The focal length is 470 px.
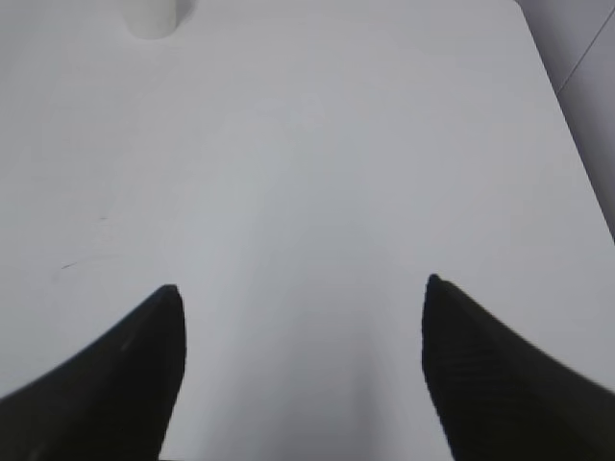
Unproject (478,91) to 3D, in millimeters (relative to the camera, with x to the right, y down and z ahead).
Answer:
(183, -132, 515)

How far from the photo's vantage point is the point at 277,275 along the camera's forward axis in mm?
359

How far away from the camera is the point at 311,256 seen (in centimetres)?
37.1

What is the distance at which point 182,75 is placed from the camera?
479mm

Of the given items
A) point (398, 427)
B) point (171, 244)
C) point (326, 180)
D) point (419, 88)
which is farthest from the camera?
point (419, 88)

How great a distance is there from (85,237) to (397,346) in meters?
0.246

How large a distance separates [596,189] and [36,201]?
0.565m

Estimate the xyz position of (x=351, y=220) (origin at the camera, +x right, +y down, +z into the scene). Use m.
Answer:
(0.035, 0.006, 0.396)

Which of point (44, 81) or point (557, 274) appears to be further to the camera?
point (44, 81)

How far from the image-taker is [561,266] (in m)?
0.392

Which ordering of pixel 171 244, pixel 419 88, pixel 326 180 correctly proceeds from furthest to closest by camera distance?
1. pixel 419 88
2. pixel 326 180
3. pixel 171 244

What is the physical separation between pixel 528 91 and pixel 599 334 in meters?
0.281

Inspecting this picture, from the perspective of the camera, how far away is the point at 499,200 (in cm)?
42.6

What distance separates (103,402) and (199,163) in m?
0.352

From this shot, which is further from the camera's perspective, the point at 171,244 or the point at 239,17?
the point at 239,17

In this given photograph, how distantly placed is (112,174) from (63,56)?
0.550 ft

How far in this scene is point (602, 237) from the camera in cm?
41.4

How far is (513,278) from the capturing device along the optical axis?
0.380 meters

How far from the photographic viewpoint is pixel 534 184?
1.451 ft

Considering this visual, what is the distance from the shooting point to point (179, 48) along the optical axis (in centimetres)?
50.2

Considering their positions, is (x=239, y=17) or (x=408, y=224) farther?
(x=239, y=17)

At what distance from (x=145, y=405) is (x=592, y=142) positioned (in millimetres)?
601

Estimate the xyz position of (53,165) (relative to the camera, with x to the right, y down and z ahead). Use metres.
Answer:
(-0.213, -0.040, 0.396)
